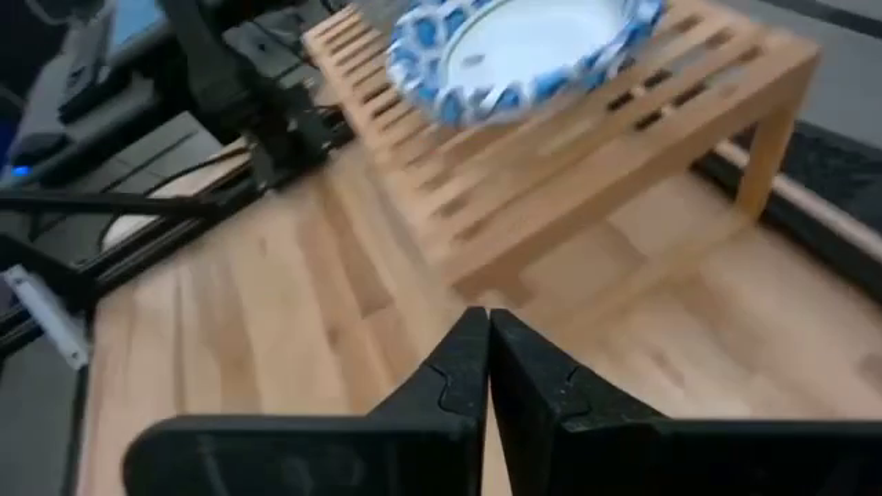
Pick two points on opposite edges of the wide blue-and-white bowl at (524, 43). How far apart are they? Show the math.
True size ≈ 15.2 cm
Edges: (387, 63), (624, 63)
Size in the image = 624 − 387 = 237 px
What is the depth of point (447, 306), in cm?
45.4
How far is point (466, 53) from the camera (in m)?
0.348
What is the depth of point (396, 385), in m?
0.426
